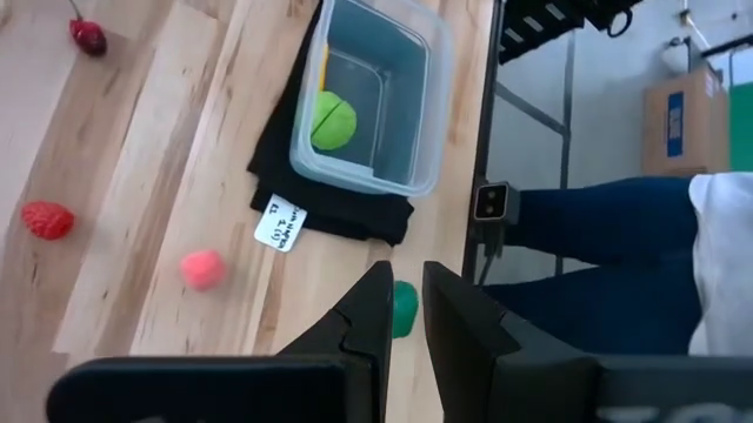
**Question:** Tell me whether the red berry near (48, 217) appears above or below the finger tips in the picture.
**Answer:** above

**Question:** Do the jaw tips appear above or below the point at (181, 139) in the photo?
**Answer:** below

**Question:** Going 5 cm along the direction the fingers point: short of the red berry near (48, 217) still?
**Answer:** yes

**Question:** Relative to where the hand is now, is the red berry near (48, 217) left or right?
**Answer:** left

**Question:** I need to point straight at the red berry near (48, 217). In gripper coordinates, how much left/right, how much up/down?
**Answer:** 22.1 cm to the left, 2.8 cm down

